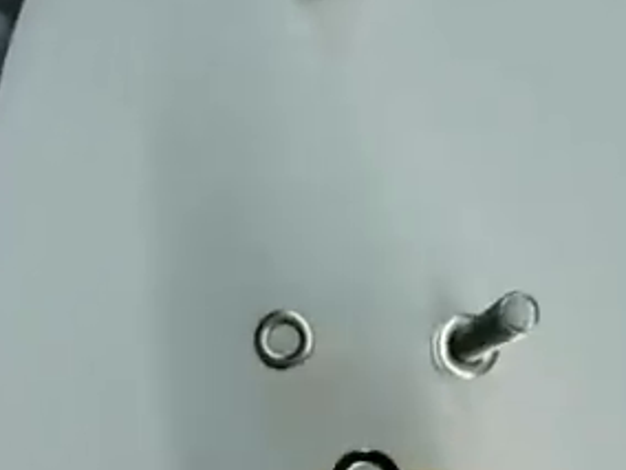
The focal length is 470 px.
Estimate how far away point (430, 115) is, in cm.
17.0
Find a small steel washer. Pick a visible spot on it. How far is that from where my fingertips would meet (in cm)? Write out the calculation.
Where the fingertips would meet: pixel (389, 462), depth ~ 12.8 cm
Small steel washer: pixel (281, 318), depth ~ 15.0 cm
Ahead = object depth - fingertip depth = 15.0 - 12.8 = 2.2 cm
Right of the fingertips ~ -3.4 cm
Down from the fingertips ~ -4.0 cm
Total distance = sqrt(ahead**2 + right**2 + down**2) = sqrt(2.2**2 + (-3.4)**2 + (-4.0)**2) = 5.7 cm
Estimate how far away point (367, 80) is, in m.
0.176
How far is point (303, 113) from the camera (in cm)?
17.3
